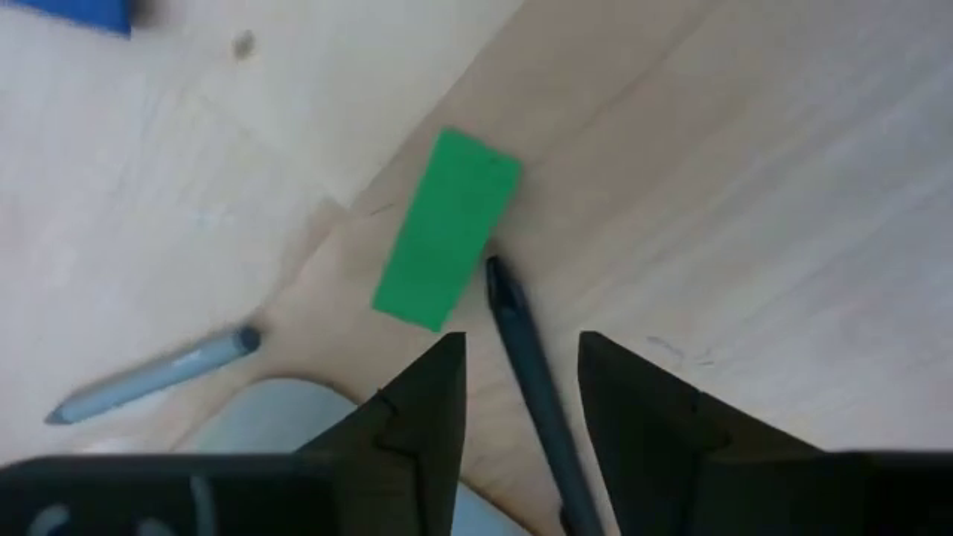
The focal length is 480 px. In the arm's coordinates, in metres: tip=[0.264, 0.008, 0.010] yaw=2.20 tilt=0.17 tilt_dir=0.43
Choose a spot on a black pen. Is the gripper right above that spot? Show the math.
Black pen: pixel (504, 291)
Spot straight below the gripper: (522, 317)
Offset right in the picture ≈ -0.005 m
Offset up in the picture ≈ 0.007 m
Picture right, in the arm's axes = (cos(yaw), sin(yaw)) = (cos(2.20), sin(2.20)) = (-0.589, 0.808)
Picture up, in the arm's axes = (-sin(yaw), cos(yaw)) = (-0.808, -0.589)
Move = offset right × picture right + offset up × picture up = -0.005 × (-0.589, 0.808) + 0.007 × (-0.808, -0.589) = (-0.003, -0.008) m
Target = tip + move = (0.264, 0.008) + (-0.003, -0.008) = (0.261, 0.000) m
Distance to move = √((-0.003)² + (-0.008)²) = 0.009 m
Lined up (within 0.02 m)? 0.009 < 0.02, so yes
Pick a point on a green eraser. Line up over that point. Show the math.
Green eraser: pixel (468, 183)
Spot straight below the gripper: (522, 317)
Offset right in the picture ≈ -0.013 m
Offset up in the picture ≈ 0.035 m
Picture right, in the arm's axes = (cos(yaw), sin(yaw)) = (cos(2.20), sin(2.20)) = (-0.589, 0.808)
Picture up, in the arm's axes = (-sin(yaw), cos(yaw)) = (-0.808, -0.589)
Move = offset right × picture right + offset up × picture up = -0.013 × (-0.589, 0.808) + 0.035 × (-0.808, -0.589) = (-0.021, -0.031) m
Target = tip + move = (0.264, 0.008) + (-0.021, -0.031) = (0.243, -0.023) m
Distance to move = √((-0.021)² + (-0.031)²) = 0.037 m
Lined up before moving (within 0.02 m)? 0.037 ≥ 0.02, so no
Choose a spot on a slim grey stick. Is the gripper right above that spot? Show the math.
Slim grey stick: pixel (227, 349)
Spot straight below the gripper: (522, 317)
Offset right in the picture ≈ -0.082 m
Offset up in the picture ≈ -0.014 m
Picture right, in the arm's axes = (cos(yaw), sin(yaw)) = (cos(2.20), sin(2.20)) = (-0.589, 0.808)
Picture up, in the arm's axes = (-sin(yaw), cos(yaw)) = (-0.808, -0.589)
Move = offset right × picture right + offset up × picture up = -0.082 × (-0.589, 0.808) + (-0.014) × (-0.808, -0.589) = (0.060, -0.058) m
Target = tip + move = (0.264, 0.008) + (0.060, -0.058) = (0.324, -0.050) m
Distance to move = √(0.060² + (-0.058)²) = 0.083 m
Lined up (within 0.02 m)? 0.083 ≥ 0.02, so no
